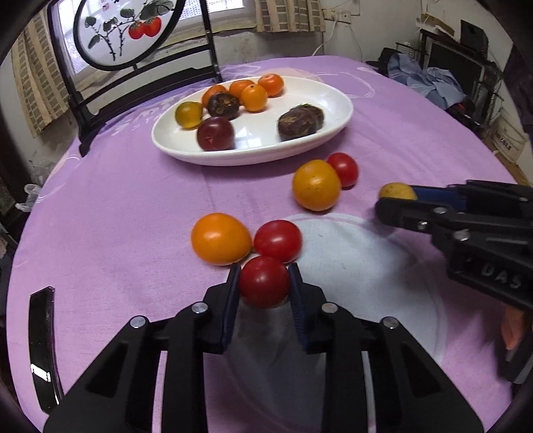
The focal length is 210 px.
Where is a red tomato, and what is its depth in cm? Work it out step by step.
Position in the image: (278, 239)
Opposite edges: (257, 231), (301, 247)
Size in the image = √((301 - 257)² + (247 - 231)²) = 47 px
Physical size ≈ 2.9 cm
Distance = focal length × physical size / size in the image = 210 × 2.9 / 47 = 13.0 cm
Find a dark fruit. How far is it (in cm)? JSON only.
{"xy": [215, 134], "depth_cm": 17.9}
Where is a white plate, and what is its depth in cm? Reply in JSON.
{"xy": [254, 137], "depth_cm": 21.7}
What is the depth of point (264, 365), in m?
0.096
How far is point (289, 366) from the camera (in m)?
0.095
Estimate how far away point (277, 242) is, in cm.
12.1
